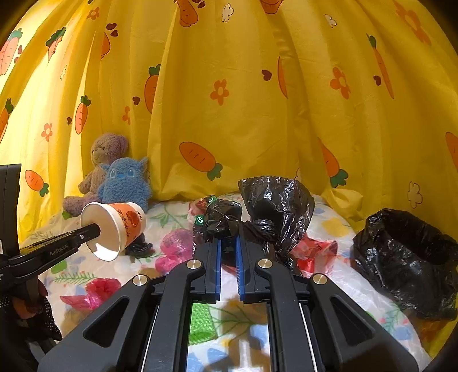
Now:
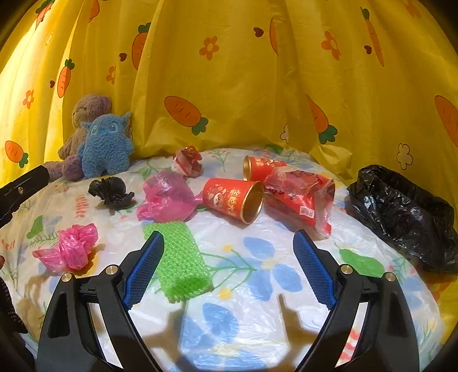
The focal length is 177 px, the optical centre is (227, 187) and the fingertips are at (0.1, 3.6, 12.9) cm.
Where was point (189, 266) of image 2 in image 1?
[197, 322]
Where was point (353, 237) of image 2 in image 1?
[351, 290]
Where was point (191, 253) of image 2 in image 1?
[200, 311]
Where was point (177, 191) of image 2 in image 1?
[191, 252]
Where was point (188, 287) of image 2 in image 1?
[196, 337]
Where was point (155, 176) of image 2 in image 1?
[170, 236]
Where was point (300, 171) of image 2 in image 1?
[304, 235]
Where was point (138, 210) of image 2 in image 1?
[156, 262]
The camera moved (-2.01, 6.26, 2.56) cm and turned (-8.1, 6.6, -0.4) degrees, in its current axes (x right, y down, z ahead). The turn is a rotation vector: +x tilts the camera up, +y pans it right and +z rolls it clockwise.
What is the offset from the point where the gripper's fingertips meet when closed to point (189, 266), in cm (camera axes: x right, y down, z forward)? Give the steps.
In image 1: (197, 322)
Lens distortion: too large to triangulate
Depth: about 15.5 cm
Right of the camera: about -3.7 cm
Down from the camera: about 7.6 cm
From the fingertips = (right, down, depth) - fingertips = (-3.7, 7.6, 15.5) - (0.1, 3.6, 12.9) = (-3.8, 4.0, 2.6) cm
Between the fingers? no
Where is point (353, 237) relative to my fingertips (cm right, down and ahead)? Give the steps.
In image 1: (351, 290)
Lens distortion: too large to triangulate
Depth: about 21.9 cm
Right of the camera: about 19.7 cm
Down from the camera: about 7.9 cm
From the fingertips = (right, down, depth) - fingertips = (19.7, 7.9, 21.9) - (0.1, 3.6, 12.9) = (19.6, 4.3, 9.0) cm
Between the fingers? no
